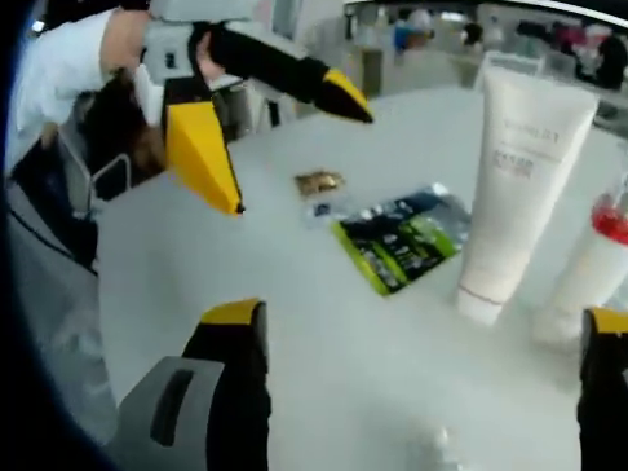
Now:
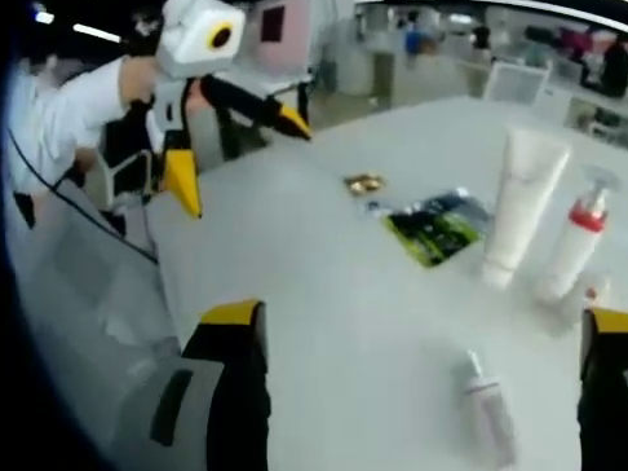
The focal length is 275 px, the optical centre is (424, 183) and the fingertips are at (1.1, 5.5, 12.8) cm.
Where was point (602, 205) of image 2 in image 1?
out of view
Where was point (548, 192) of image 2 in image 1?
[558, 177]
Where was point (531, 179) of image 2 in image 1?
[532, 158]
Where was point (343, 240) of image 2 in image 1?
[279, 254]
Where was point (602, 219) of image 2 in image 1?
out of view
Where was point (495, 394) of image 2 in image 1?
out of view
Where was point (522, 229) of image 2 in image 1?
[518, 237]
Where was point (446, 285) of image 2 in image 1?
[409, 321]
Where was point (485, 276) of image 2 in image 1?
[464, 309]
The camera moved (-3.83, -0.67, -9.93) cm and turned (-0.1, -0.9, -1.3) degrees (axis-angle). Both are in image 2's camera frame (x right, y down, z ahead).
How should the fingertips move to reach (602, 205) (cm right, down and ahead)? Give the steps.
Match in image 1: out of view, so can't triangulate
Depth by eye ≈ 21.2 cm
Right of the camera ≈ 16.2 cm
Down from the camera ≈ 2.0 cm
Offset = (right, down, depth) - fingertips = (16.2, 2.0, 21.2) - (1.1, 5.5, 12.8) = (15.1, -3.5, 8.4) cm
Between the fingers? no
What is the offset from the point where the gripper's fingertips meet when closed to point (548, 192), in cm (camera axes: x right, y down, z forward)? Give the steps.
Match in image 1: (558, 177)
Lens distortion: too large to triangulate
Depth by eye ≈ 23.5 cm
Right of the camera ≈ 11.4 cm
Down from the camera ≈ 0.8 cm
Offset = (right, down, depth) - fingertips = (11.4, 0.8, 23.5) - (1.1, 5.5, 12.8) = (10.3, -4.7, 10.7) cm
Between the fingers? no
